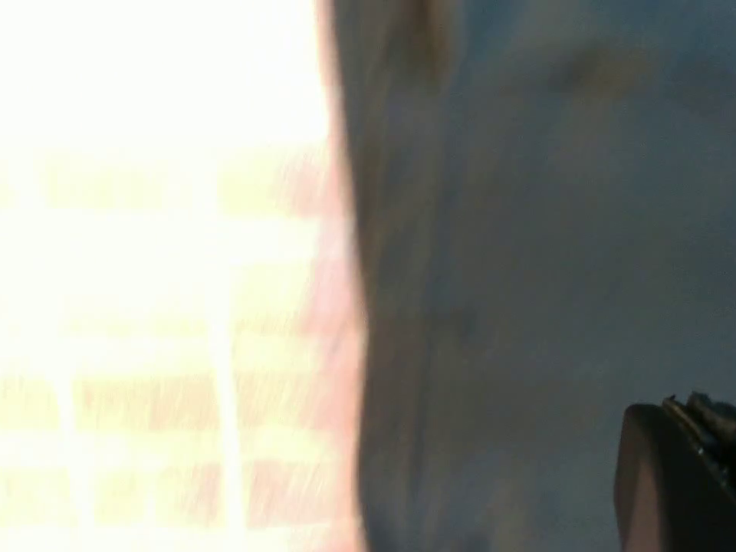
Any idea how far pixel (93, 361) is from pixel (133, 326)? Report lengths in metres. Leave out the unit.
0.016

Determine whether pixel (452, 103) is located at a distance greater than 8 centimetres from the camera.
Yep

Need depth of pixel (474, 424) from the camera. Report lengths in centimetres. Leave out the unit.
22.7

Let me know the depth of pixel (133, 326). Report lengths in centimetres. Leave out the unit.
20.9

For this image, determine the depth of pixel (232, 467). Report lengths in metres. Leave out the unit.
0.226

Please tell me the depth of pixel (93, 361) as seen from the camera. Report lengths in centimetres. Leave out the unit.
21.1

